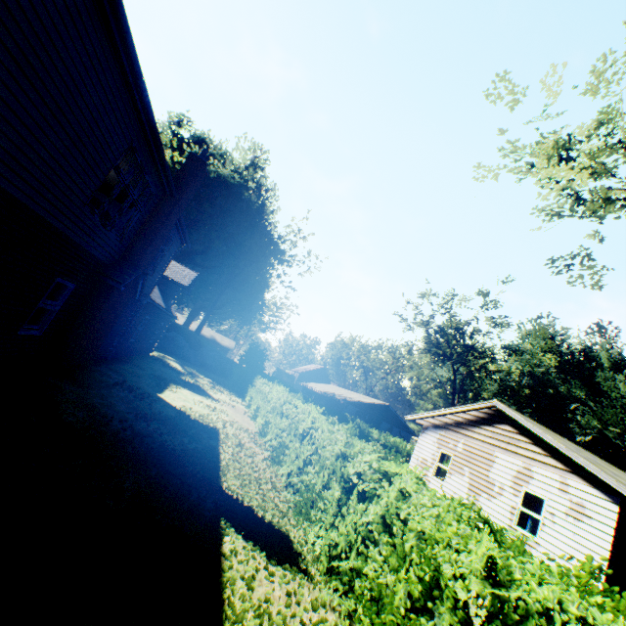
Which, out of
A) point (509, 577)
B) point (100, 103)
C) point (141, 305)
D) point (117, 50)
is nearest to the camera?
point (509, 577)

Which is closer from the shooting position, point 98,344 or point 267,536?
point 267,536

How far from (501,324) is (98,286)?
137ft

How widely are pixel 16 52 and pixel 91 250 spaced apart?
205 inches

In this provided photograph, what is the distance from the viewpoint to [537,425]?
561 inches

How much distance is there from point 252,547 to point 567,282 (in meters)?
8.50

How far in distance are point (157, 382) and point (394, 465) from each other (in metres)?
12.6

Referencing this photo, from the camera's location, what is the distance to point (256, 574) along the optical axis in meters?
5.05

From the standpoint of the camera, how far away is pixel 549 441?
12312 mm

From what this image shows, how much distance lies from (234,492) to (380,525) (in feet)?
12.2

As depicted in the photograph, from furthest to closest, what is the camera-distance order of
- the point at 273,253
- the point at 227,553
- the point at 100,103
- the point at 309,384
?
the point at 309,384 → the point at 273,253 → the point at 100,103 → the point at 227,553

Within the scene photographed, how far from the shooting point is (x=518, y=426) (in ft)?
46.7

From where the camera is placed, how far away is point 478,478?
1473 centimetres

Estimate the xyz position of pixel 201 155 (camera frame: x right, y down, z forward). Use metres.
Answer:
(-4.20, -5.98, 11.85)

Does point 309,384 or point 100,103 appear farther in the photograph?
point 309,384

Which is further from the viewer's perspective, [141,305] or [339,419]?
[339,419]

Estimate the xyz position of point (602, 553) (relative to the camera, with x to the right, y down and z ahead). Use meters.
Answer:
(9.10, 7.56, 9.86)

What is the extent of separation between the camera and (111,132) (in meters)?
6.96

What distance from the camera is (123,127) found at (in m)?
7.25

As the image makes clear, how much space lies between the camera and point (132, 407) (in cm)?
990

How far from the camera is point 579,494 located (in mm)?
11086

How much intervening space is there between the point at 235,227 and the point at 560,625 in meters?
44.7

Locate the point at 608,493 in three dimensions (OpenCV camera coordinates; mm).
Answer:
(9837, 6000, 10406)
